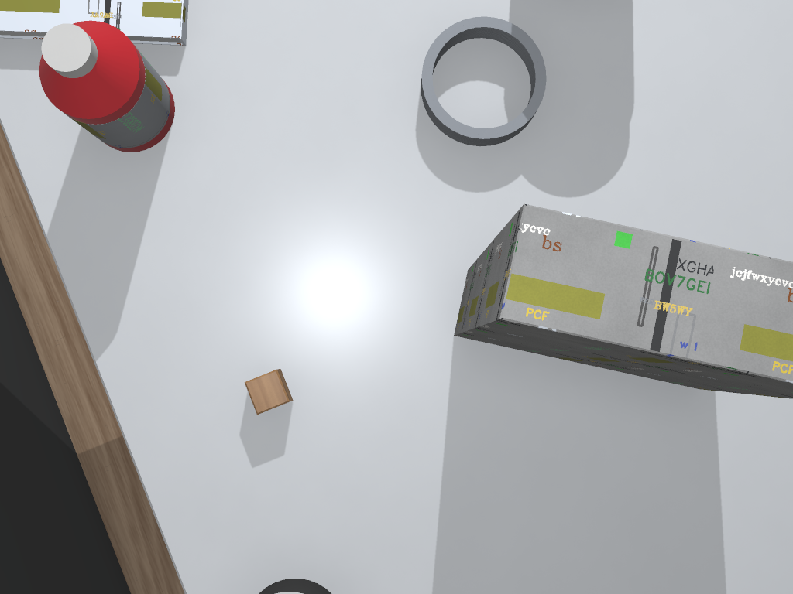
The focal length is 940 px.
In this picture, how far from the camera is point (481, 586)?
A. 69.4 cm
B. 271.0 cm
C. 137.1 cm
A.
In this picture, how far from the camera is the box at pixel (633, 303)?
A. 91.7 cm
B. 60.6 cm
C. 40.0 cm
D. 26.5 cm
C.
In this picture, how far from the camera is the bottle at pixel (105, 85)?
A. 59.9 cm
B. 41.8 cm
A.
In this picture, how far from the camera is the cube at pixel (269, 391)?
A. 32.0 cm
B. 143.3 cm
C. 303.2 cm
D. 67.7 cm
D.
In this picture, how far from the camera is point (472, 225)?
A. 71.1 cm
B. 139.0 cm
A.
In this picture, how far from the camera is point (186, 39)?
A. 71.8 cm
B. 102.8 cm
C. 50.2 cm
A.
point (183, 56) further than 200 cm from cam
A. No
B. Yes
A.
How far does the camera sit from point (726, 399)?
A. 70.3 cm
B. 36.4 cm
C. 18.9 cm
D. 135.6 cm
A.
